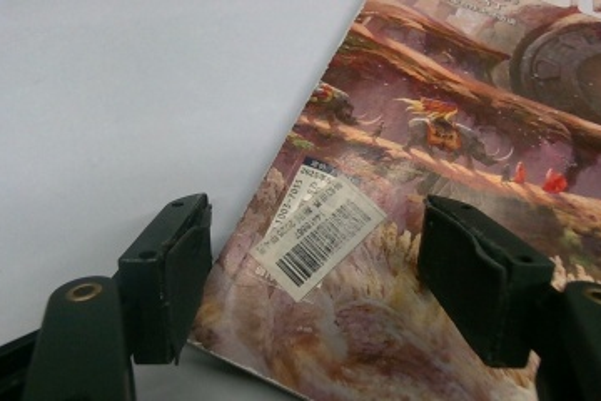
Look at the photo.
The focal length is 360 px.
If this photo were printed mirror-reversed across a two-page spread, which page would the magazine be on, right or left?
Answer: Left.
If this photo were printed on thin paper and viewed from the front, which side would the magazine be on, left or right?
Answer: Right.
